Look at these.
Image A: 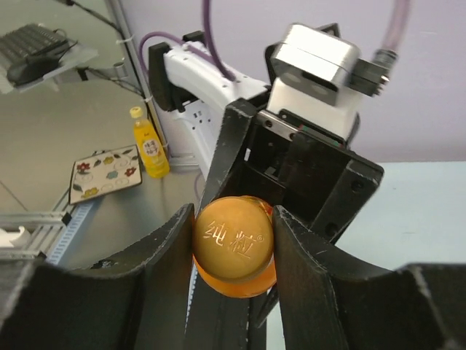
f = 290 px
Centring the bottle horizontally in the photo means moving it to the right.
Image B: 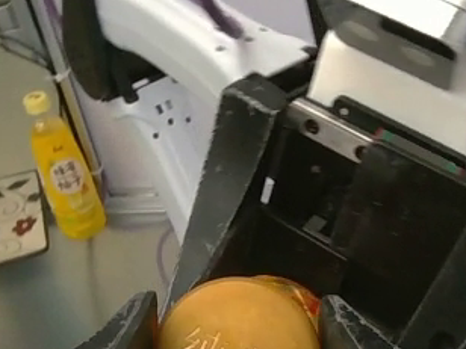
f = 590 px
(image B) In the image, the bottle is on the left.
